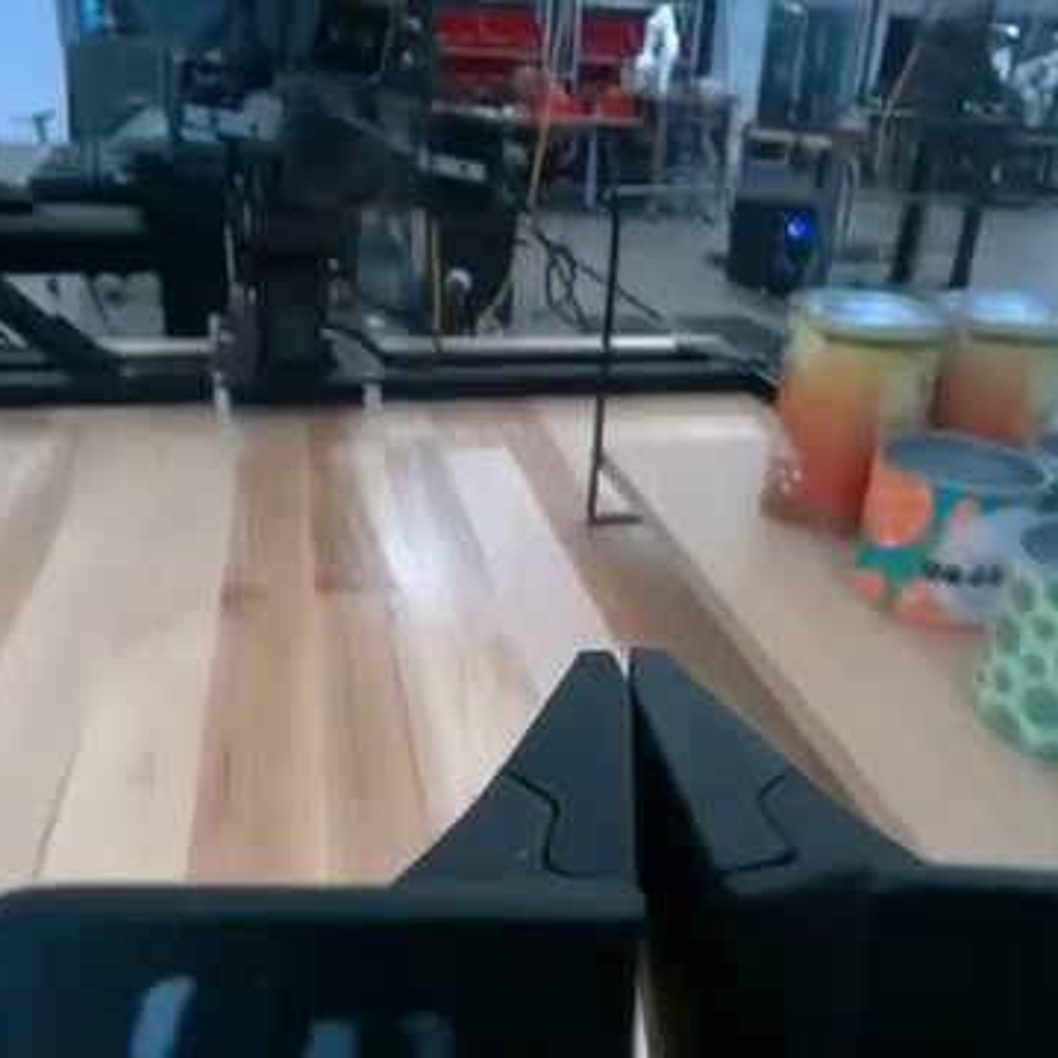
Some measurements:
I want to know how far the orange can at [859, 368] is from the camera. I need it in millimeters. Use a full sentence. Looking through the camera, the orange can at [859, 368] is about 406 mm away.
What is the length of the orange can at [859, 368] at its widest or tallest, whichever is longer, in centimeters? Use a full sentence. The object referred to as the orange can at [859, 368] is roughly 10.5 cm long.
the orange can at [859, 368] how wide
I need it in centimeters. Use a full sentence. To fit around the orange can at [859, 368], the fingers should spread 6.5 cm.
